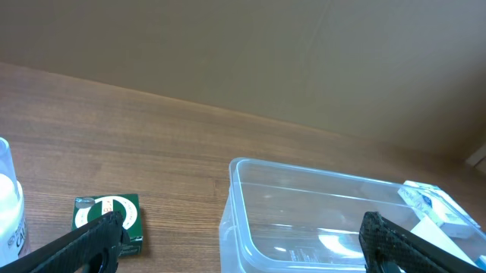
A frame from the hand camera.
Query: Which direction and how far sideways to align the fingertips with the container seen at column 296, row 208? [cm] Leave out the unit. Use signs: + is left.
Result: -7.3
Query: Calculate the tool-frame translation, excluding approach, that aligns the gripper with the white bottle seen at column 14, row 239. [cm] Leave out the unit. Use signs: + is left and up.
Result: 14.4, -5.4
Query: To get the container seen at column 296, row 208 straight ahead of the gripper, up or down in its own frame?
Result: down
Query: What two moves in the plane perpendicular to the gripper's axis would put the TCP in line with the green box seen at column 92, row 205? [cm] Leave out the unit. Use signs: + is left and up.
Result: 15.8, -10.5
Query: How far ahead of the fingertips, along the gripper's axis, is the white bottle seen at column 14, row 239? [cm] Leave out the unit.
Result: 3.9
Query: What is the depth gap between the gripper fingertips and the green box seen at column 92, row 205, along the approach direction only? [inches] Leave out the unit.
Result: 5.0
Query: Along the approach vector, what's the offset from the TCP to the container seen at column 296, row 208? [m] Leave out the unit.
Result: 0.189
